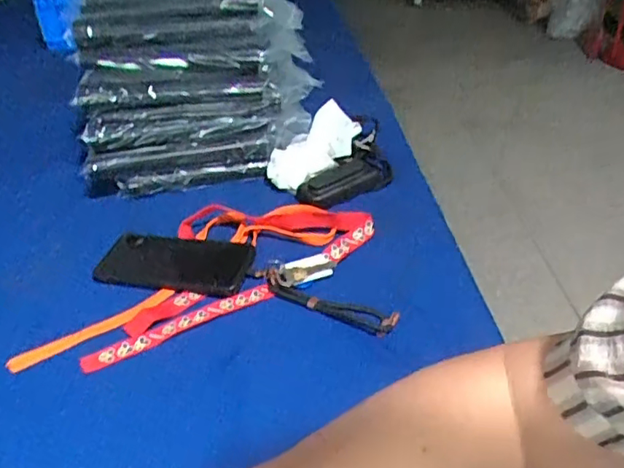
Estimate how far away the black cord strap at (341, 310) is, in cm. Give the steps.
Edge pixels: (271, 291), (397, 323)
Actual span ≈ 13.1 cm
Span in the image = sqrt((397 - 271)^2 + (323 - 291)^2) = 130 px
Focal length ≈ 560 px
Distance from the camera = focal length * actual span / span in the image = 560 * 13.1 / 130 = 56.4 cm
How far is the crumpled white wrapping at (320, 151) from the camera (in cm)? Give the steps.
Edge pixels: (275, 186), (350, 117)
Actual span ≈ 13.8 cm
Span in the image = sqrt((350 - 275)^2 + (186 - 117)^2) = 102 px
Distance from the camera = focal length * actual span / span in the image = 560 * 13.8 / 102 = 75.8 cm
